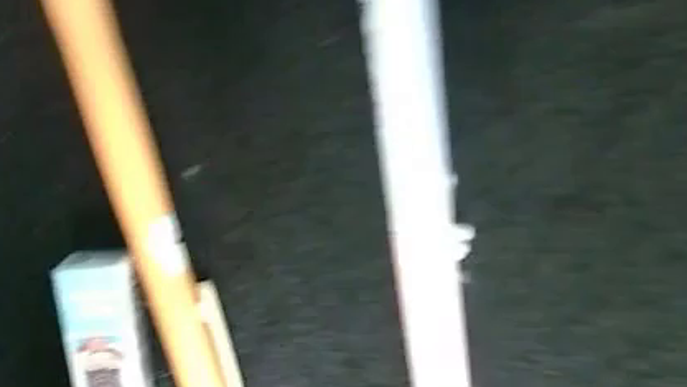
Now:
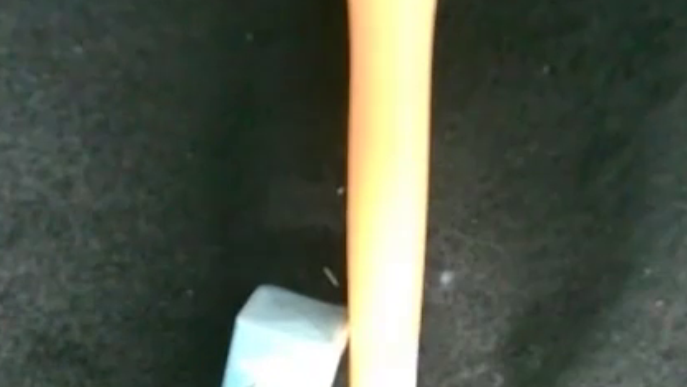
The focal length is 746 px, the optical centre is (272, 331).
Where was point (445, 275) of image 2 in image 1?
[185, 172]
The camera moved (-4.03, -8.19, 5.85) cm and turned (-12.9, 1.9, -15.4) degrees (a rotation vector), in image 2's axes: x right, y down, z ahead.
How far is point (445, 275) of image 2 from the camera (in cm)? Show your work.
Match in image 1: (185, 172)
Lens distortion: small
With the camera's turn undone = (185, 172) rotated by (12.9, -1.9, 15.4) degrees = (225, -38)
Disparity in y = -38 - 275 = -313 px
Pixels from centre = -38 - 331 = -369 px
Depth = (focal length · move down - pixels from centre · move ahead) / disparity = (746 · (-8.19) - (-369) · 5.85) / (-313) = (-6109.74 - (-2158.65)) / (-313) = -3951.09 / (-313) = 12.6 cm
